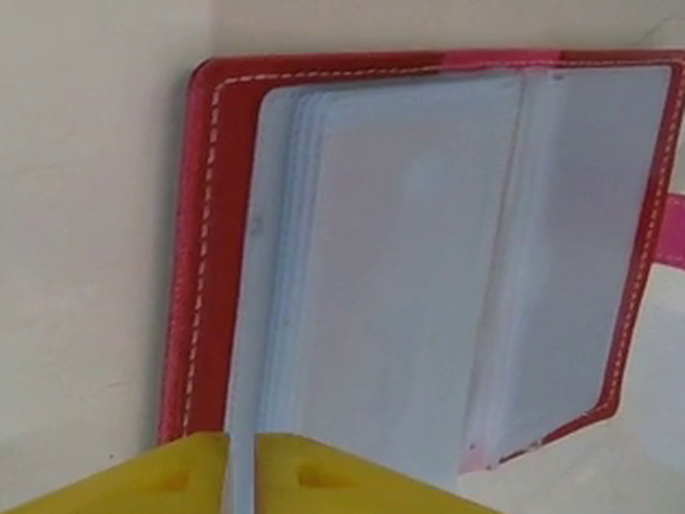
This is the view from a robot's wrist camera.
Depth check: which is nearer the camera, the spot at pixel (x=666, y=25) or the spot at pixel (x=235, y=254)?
The spot at pixel (x=235, y=254)
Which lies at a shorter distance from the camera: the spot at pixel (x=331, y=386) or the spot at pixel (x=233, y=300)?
The spot at pixel (x=233, y=300)
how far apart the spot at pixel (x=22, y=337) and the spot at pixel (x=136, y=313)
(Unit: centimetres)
1.9 cm
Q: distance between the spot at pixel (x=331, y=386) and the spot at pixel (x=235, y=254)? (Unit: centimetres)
3.6 cm
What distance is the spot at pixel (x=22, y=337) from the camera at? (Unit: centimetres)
12.0 cm
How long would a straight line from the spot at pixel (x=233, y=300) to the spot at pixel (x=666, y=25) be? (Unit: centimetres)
15.2 cm
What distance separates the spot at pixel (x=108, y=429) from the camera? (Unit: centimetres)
13.8 cm
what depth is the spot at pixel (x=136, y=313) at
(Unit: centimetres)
13.4 cm
